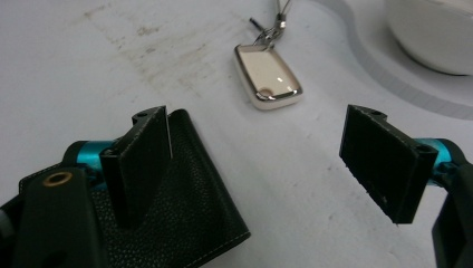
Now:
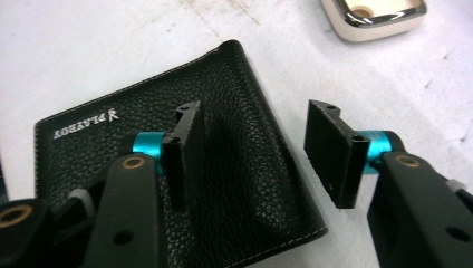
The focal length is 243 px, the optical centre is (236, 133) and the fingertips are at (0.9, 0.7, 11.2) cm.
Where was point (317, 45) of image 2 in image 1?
[241, 111]
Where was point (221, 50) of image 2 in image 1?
[173, 116]
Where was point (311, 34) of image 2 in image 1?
[237, 104]
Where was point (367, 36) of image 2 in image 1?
[271, 106]
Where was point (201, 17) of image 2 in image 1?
[158, 91]
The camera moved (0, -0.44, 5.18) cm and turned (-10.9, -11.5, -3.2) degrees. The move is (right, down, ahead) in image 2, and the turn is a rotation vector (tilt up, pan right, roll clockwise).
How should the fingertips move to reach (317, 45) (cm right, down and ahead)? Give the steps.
Match in image 1: (241, 111)
Lens distortion: small
Corrected for the turn = (241, 111) rotated by (10.9, 11.5, 3.2) degrees = (295, 63)
Parallax in x = 295 - 317 = -22 px
Pixels from centre = 295 - 236 = 59 px
Depth = (focal length × move right - pixels from centre × move ahead) / parallax = (243 × 0 - 59 × 5.18) / (-22) = (0 - 305.62) / (-22) = -305.62 / (-22) = 13.9 cm
Right of the camera = (x - centre x) × depth / focal length = (317 - 236) × 13.9 / 243 = 4.6 cm
Down from the camera = (y - centre y) × depth / focal length = (45 - 133) × 13.9 / 243 = -5.0 cm
Offset = (right, down, depth) - fingertips = (4.6, -5.0, 13.9) - (0.9, 0.7, 11.2) = (3.7, -5.7, 2.7) cm
If I closed now, would that point be between the fingertips? no
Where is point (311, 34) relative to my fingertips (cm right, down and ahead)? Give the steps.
Match in image 1: (237, 104)
Lens distortion: small
Corrected for the turn = (237, 104) rotated by (10.9, 11.5, 3.2) degrees = (291, 56)
Parallax in y = 56 - 34 = 22 px
Pixels from centre = 56 - 133 = -77 px
Depth = (focal length × move down - pixels from centre × move ahead) / parallax = (243 × (-0.44) - (-77) × 5.18) / 22 = (-106.92 - (-398.86)) / 22 = 291.94 / 22 = 13.3 cm
Right of the camera = (x - centre x) × depth / focal length = (311 - 236) × 13.3 / 243 = 4.1 cm
Down from the camera = (y - centre y) × depth / focal length = (34 - 133) × 13.3 / 243 = -5.4 cm
Offset = (right, down, depth) - fingertips = (4.1, -5.4, 13.3) - (0.9, 0.7, 11.2) = (3.2, -6.1, 2.1) cm
If I closed now, would that point be between the fingertips? no
